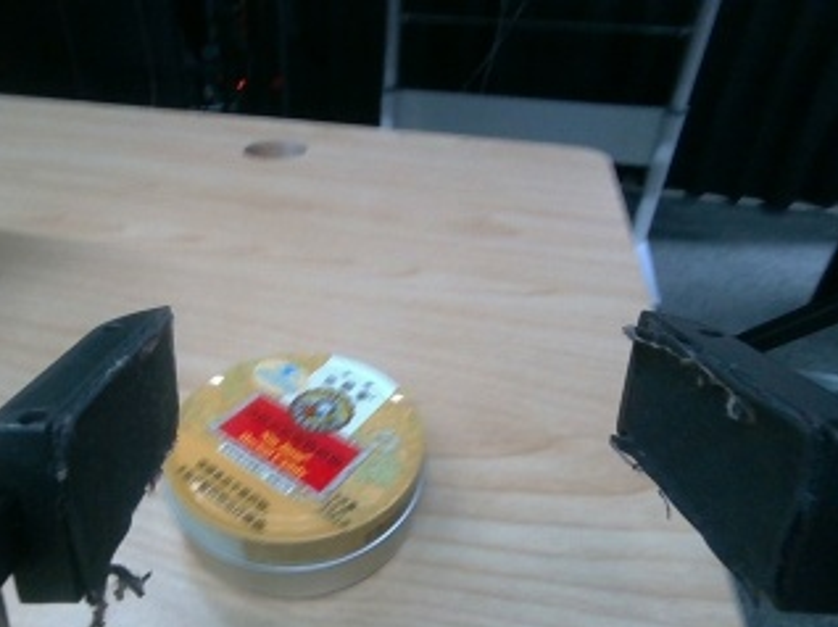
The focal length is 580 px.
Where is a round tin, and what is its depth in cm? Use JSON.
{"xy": [293, 467], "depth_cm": 14.7}
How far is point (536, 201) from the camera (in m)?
0.365
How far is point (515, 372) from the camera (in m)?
0.219
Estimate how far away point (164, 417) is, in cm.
9.2
